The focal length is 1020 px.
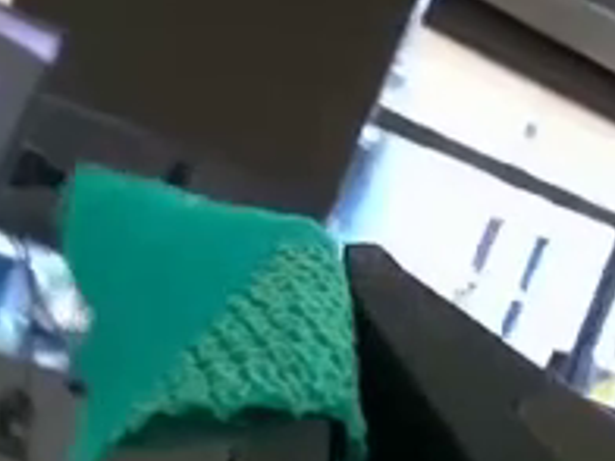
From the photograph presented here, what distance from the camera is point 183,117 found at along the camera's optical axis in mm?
3408

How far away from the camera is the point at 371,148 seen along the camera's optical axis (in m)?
3.773

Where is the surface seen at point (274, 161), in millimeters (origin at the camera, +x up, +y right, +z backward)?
(250, -121, -3568)

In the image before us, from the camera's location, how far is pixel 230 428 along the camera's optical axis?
68 mm

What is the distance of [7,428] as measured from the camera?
1294mm

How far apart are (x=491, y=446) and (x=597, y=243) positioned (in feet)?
14.044

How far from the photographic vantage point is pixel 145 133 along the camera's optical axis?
3.365 meters

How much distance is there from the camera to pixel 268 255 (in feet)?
0.310

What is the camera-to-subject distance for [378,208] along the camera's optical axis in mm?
3841

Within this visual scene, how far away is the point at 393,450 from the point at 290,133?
11.506ft

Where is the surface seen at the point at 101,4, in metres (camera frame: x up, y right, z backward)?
(0.740, -0.675, -3.224)

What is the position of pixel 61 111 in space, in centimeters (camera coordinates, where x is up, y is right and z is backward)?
(38.9, -80.2, -322.5)

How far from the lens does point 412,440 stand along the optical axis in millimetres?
77

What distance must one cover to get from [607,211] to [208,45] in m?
1.809

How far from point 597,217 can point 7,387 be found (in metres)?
3.186

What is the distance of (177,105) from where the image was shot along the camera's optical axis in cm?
339.0

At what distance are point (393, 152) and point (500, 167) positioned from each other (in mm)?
460
